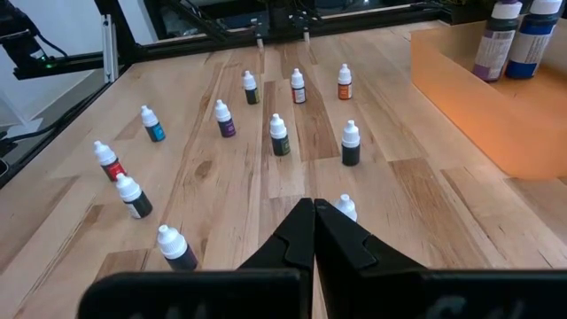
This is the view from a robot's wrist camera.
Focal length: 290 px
If you swept your gaze across the photo from one side edge to the other, which edge, left or right, should you start from to reach the white cap at (172, 243) as early as possible?
A. left
B. right
A.
With the gripper at the image centre, which of its sides is more likely to bump the orange tray at (508, 113), left or right?
A. left
B. right
B.
